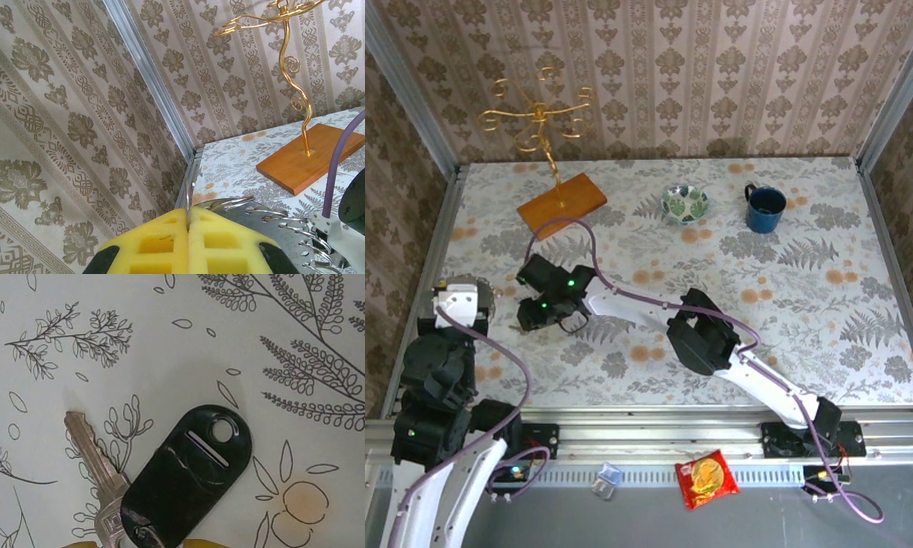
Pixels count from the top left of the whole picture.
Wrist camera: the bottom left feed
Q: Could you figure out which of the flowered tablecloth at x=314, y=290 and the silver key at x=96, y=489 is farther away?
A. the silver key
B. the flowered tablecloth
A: A. the silver key
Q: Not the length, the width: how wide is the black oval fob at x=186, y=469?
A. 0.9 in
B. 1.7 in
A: A. 0.9 in
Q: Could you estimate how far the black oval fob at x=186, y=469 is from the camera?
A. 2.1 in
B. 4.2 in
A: B. 4.2 in
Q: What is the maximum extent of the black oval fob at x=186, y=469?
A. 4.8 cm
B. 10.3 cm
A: A. 4.8 cm
